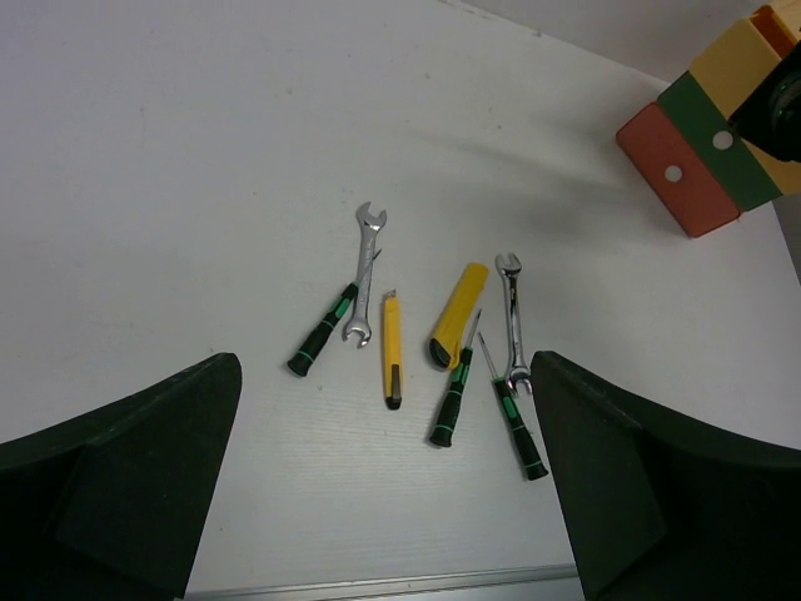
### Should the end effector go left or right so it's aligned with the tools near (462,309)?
Going by the photo, right.

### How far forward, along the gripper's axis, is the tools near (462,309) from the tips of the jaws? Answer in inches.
The tools near (462,309) is 8.4in ahead.

